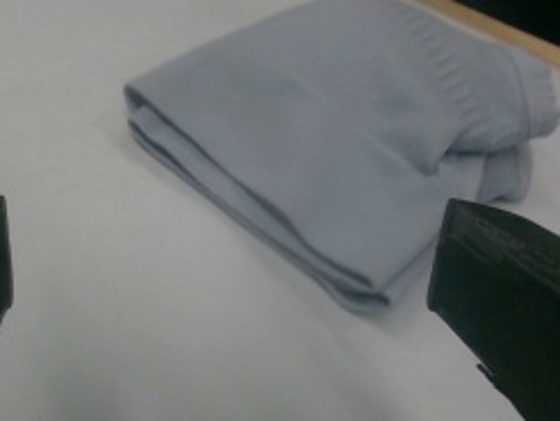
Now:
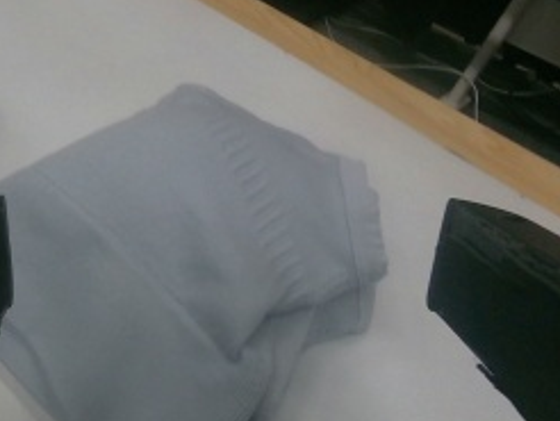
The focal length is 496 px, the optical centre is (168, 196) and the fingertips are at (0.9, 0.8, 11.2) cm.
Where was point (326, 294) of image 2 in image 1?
[498, 142]
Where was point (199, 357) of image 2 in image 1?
[394, 172]
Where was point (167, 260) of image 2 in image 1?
[359, 99]
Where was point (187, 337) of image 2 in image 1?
[382, 158]
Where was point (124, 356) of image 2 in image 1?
[325, 170]
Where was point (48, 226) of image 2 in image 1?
[244, 77]
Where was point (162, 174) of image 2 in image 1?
[348, 34]
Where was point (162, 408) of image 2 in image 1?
[366, 209]
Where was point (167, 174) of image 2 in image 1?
[353, 34]
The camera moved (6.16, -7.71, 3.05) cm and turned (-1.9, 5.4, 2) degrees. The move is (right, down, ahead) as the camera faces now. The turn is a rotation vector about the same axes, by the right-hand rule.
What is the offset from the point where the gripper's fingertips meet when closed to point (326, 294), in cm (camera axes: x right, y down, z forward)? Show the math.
Match in image 1: (498, 142)
Lens distortion: small
With the camera's turn undone = (498, 142) rotated by (1.9, -5.4, -2) degrees = (433, 119)
Shift in y = 119 - 294 = -175 px
Pixels from centre = 119 - 196 = -77 px
Depth = (focal length * move down - pixels from centre * move ahead) / shift = (496 * (-7.71) - (-77) * 3.05) / (-175) = (-3824.16 - (-234.85)) / (-175) = -3589.31 / (-175) = 20.5 cm
Right of the camera = (x - centre x) * depth / focal length = (326 - 168) * 20.5 / 496 = 6.5 cm
Down from the camera = (y - centre y) * depth / focal length = (294 - 196) * 20.5 / 496 = 4.1 cm
Offset = (right, down, depth) - fingertips = (6.5, 4.1, 20.5) - (0.9, 0.8, 11.2) = (5.6, 3.3, 9.3) cm
Between the fingers? no
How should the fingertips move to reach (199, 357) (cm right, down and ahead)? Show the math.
Match in image 1: (394, 172)
Lens distortion: small
With the camera's turn undone = (394, 172) rotated by (1.9, -5.4, -2) degrees = (339, 150)
Shift in y = 150 - 357 = -207 px
Pixels from centre = 150 - 196 = -46 px
Depth = (focal length * move down - pixels from centre * move ahead) / shift = (496 * (-7.71) - (-46) * 3.05) / (-207) = (-3824.16 - (-140.3)) / (-207) = -3683.86 / (-207) = 17.8 cm
Right of the camera = (x - centre x) * depth / focal length = (199 - 168) * 17.8 / 496 = 1.1 cm
Down from the camera = (y - centre y) * depth / focal length = (357 - 196) * 17.8 / 496 = 5.8 cm
Offset = (right, down, depth) - fingertips = (1.1, 5.8, 17.8) - (0.9, 0.8, 11.2) = (0.2, 5.0, 6.6) cm
Between the fingers? no
